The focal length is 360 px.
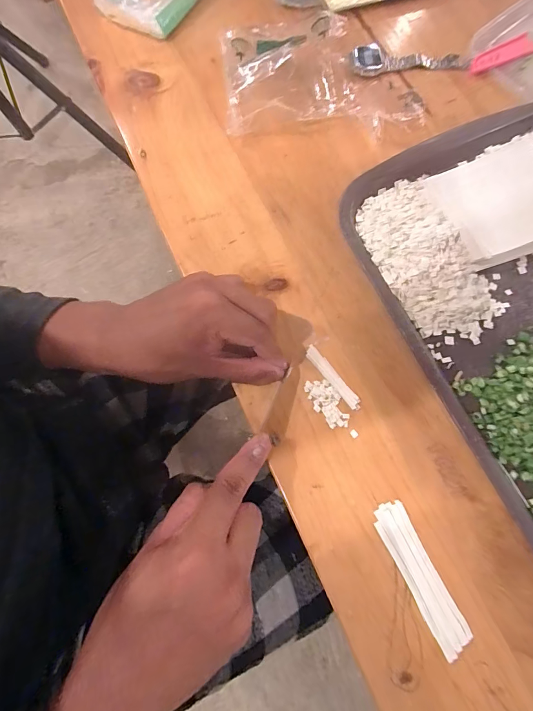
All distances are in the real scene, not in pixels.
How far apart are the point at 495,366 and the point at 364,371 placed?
106 millimetres

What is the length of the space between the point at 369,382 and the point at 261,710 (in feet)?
3.30

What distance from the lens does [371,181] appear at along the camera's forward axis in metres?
0.33

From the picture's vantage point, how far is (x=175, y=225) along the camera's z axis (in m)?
0.34

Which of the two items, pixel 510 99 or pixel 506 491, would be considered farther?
pixel 510 99

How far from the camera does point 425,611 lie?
27.3 cm

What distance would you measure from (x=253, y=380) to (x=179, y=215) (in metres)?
0.18

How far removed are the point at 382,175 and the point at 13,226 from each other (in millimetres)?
1310

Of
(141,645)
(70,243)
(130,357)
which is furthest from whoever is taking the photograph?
(70,243)

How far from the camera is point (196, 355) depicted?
0.27m

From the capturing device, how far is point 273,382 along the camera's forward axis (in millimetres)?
307

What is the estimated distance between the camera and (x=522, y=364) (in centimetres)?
29.6

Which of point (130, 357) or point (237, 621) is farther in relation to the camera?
point (130, 357)

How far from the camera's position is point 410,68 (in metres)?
0.38

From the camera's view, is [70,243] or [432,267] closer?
[432,267]

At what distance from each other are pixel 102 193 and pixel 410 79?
3.679 ft

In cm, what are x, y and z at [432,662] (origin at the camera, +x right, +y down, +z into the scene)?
(11.4, 21.0, 26.7)

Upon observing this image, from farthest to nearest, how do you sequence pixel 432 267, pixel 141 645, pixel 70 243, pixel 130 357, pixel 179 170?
pixel 70 243
pixel 179 170
pixel 432 267
pixel 130 357
pixel 141 645

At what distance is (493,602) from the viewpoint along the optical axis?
0.28 metres

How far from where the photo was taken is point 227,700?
91.9 centimetres

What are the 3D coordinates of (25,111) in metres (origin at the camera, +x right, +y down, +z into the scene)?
(-0.951, -0.964, 1.363)

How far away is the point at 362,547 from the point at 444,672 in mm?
91

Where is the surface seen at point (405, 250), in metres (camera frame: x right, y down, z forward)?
(0.119, -0.091, 0.305)
